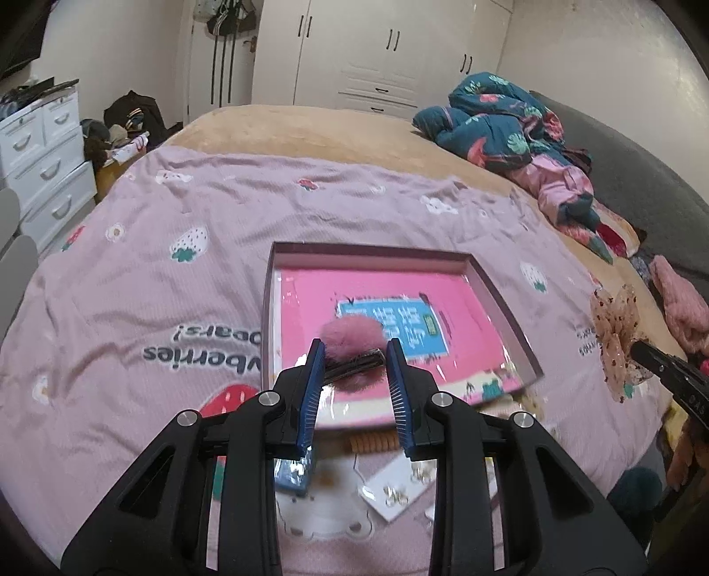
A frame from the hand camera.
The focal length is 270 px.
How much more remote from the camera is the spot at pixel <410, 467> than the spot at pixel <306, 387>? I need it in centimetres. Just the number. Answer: 10.9
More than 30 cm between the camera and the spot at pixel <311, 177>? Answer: Yes
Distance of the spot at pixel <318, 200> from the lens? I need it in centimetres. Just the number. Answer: 46.6
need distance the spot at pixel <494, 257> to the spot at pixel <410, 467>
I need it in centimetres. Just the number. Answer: 39.7
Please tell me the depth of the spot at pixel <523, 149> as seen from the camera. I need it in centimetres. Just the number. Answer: 89.0
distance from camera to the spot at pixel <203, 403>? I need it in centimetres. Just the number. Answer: 20.3
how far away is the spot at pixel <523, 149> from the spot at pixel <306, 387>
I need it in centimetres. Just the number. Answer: 123.9
